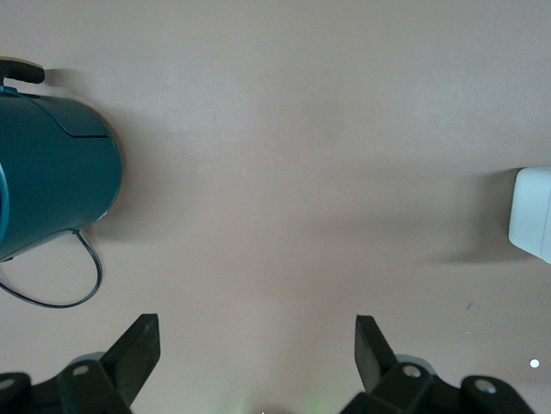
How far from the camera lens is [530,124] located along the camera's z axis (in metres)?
0.564

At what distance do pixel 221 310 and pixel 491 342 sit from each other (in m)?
0.537

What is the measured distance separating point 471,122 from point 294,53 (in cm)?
32.2

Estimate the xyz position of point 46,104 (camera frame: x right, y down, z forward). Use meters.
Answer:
(-0.335, -0.153, 0.477)

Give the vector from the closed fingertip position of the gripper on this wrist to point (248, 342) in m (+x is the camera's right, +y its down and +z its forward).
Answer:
(-0.050, 0.203, 0.506)

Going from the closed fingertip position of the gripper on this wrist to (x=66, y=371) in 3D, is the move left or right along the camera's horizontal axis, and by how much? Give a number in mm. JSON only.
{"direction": "left", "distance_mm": 55}

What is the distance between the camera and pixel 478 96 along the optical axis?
1.828 ft

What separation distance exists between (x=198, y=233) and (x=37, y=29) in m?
0.436

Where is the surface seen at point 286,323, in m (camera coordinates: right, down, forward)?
(0.016, 0.223, 0.659)

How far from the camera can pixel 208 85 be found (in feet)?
1.863

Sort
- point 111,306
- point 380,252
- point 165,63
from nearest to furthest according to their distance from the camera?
point 165,63 < point 380,252 < point 111,306

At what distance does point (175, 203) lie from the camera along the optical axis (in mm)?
614

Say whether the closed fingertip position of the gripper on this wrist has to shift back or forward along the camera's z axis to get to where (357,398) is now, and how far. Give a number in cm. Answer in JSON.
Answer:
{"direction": "back", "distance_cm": 7.8}

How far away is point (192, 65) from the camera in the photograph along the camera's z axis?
0.562 m

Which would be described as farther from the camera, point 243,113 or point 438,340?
point 438,340

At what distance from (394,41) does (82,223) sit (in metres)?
0.595

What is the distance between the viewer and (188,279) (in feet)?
2.117

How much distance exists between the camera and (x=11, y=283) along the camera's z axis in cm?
65.9

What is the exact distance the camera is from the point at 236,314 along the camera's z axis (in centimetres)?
65.8

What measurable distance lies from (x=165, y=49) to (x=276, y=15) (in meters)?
0.194

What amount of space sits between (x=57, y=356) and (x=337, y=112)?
29.36 inches

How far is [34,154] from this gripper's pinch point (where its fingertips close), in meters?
0.391

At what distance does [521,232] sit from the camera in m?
0.560

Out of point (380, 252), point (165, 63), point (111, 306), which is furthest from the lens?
point (111, 306)

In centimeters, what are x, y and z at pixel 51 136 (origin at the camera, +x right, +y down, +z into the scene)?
(-30.2, -9.8, 44.0)

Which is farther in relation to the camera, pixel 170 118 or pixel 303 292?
pixel 303 292

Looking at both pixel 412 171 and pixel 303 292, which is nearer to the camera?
pixel 412 171
